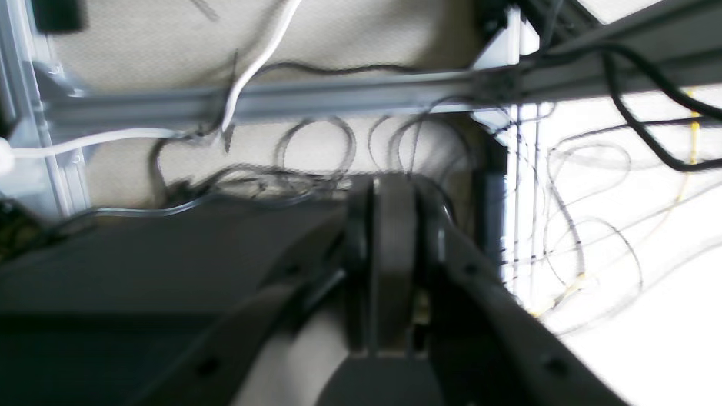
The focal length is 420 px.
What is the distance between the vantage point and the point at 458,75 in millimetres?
652

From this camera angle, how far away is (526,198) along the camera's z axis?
2.130 ft

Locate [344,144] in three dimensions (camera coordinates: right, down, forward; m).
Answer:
(-0.027, -0.098, 0.719)

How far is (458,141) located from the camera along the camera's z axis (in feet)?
2.30

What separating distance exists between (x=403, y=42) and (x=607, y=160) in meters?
0.37

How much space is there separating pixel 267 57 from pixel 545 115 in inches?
17.76

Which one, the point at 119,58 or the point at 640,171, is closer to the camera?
the point at 640,171

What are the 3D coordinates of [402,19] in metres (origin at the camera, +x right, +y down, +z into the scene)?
(0.067, -0.288, 0.674)

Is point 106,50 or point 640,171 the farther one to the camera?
point 106,50

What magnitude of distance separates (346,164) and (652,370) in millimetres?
626

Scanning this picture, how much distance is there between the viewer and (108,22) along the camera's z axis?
731 millimetres

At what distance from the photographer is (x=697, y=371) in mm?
646

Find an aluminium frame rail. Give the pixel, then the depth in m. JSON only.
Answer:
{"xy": [317, 100], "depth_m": 0.695}

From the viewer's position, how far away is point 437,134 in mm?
706

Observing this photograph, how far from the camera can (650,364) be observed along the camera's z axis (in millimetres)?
657

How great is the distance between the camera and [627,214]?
25.09 inches

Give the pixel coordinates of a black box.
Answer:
(79, 319)

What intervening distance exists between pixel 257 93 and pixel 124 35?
24.6cm
